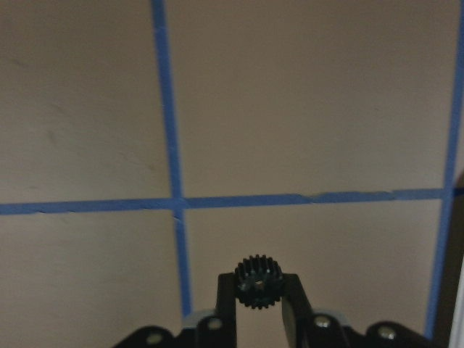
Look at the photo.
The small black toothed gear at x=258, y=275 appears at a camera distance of 6.0 inches.
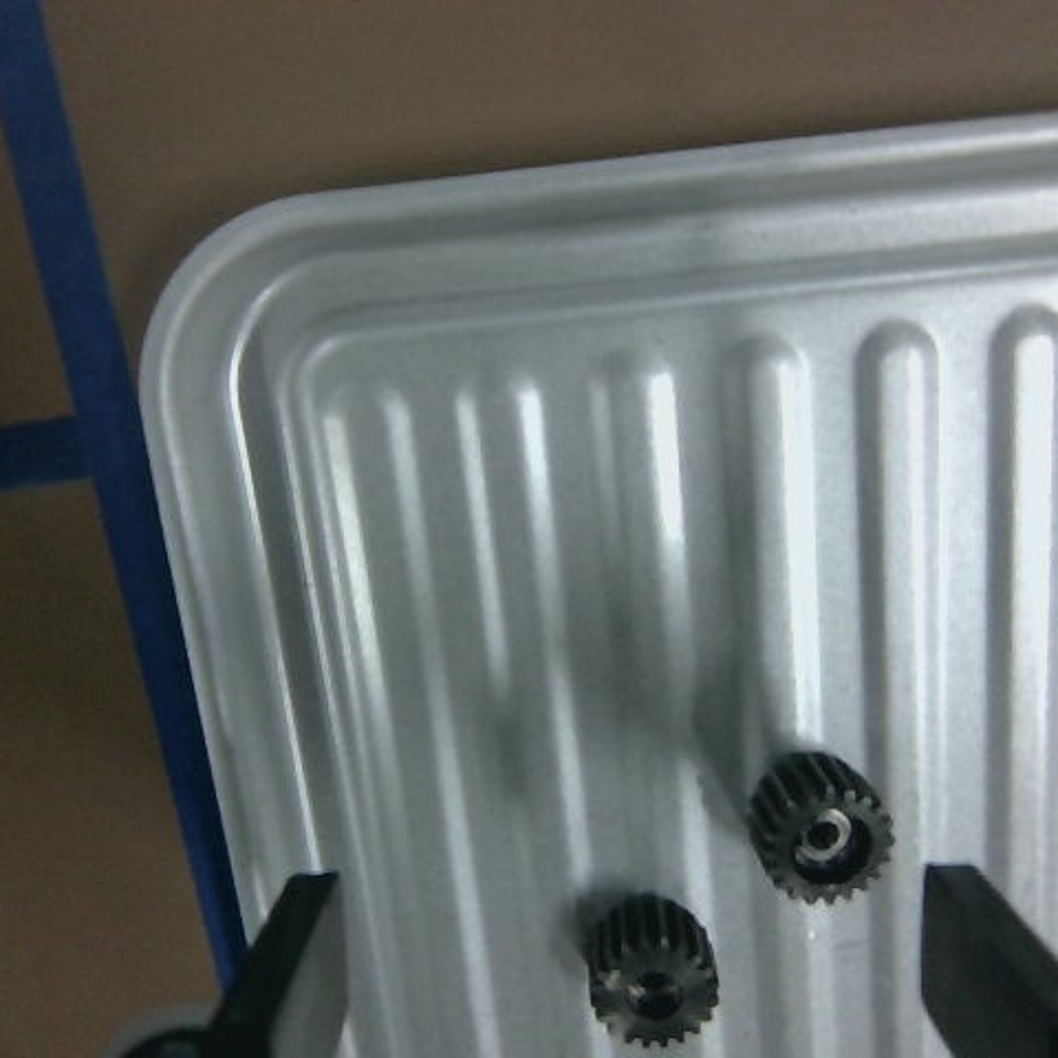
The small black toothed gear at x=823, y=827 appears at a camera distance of 6.6 inches.
